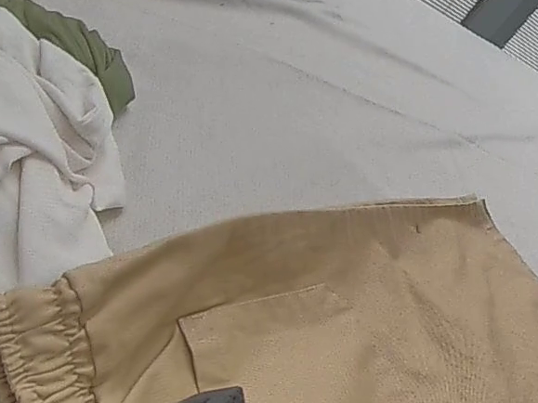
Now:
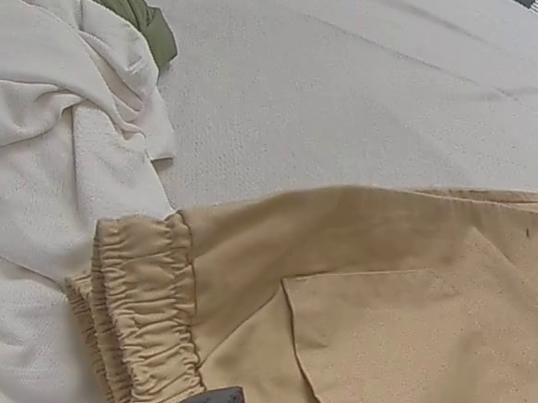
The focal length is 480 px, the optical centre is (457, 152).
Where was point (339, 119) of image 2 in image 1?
[293, 167]
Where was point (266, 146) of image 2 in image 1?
[215, 195]
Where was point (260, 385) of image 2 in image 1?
out of view
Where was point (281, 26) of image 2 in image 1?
[243, 68]
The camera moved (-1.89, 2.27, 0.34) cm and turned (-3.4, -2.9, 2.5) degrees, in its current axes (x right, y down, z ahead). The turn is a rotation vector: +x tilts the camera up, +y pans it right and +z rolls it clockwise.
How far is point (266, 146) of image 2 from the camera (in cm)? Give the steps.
Match in image 1: (215, 195)
Lens distortion: too large to triangulate
Depth by eye ≈ 31.8 cm
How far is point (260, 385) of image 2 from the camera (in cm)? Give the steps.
Match in image 1: out of view, so can't triangulate
Depth by eye ≈ 17.4 cm
